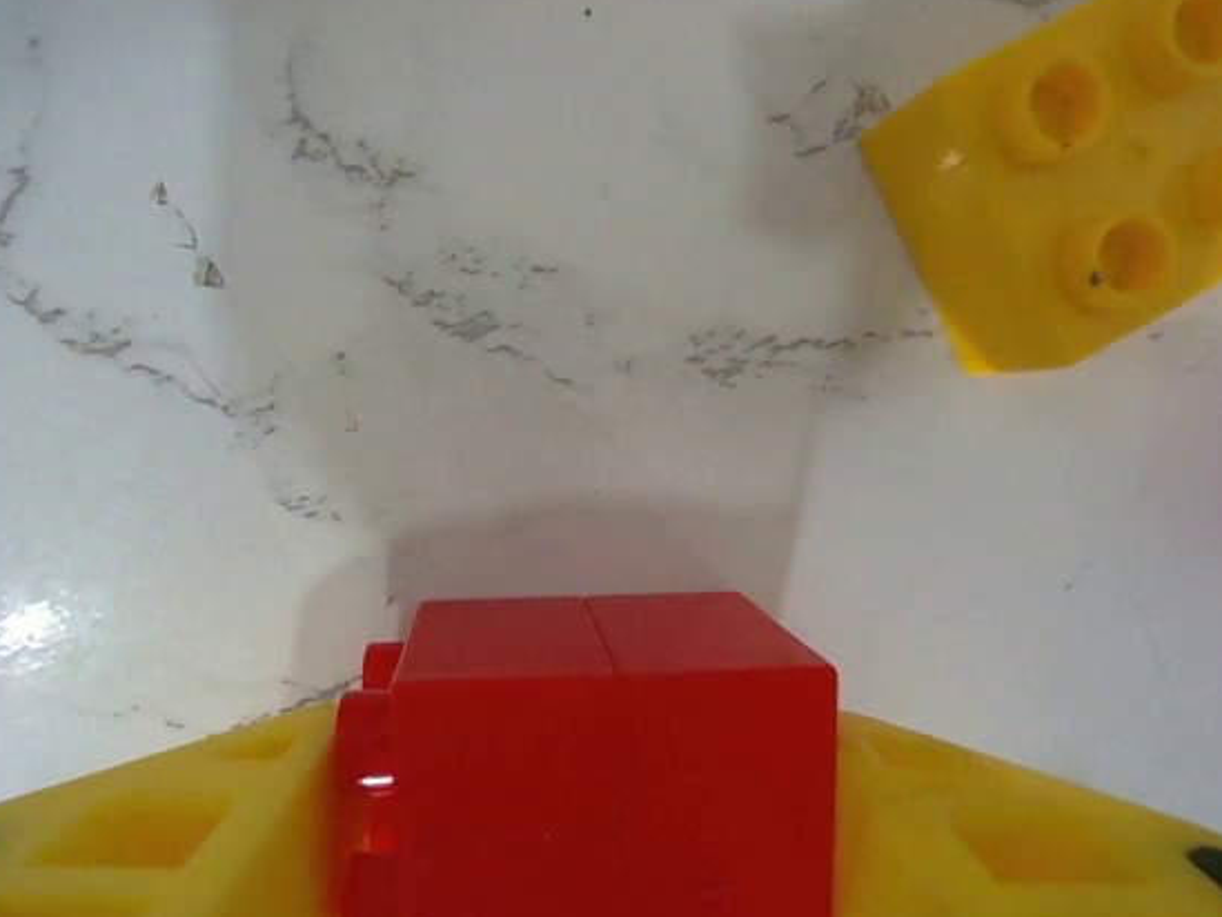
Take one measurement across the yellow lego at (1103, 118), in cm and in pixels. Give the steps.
Physical size ~ 3.1 cm
Opposite edges: (1052, 21), (1197, 295)
Size in the image = sqrt((1197 - 1052)**2 + (295 - 21)**2) = 310 px
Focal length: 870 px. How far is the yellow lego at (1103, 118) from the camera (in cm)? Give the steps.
Distance from the camera = focal length * physical size / size in the image = 870 * 3.1 / 310 = 8.7 cm
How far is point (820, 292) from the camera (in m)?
0.104
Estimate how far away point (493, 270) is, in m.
0.100
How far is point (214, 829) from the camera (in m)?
0.070
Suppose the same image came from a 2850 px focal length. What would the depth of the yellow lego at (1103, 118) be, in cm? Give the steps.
Distance from the camera = focal length * physical size / size in the image = 2850 * 3.1 / 310 = 28.5 cm
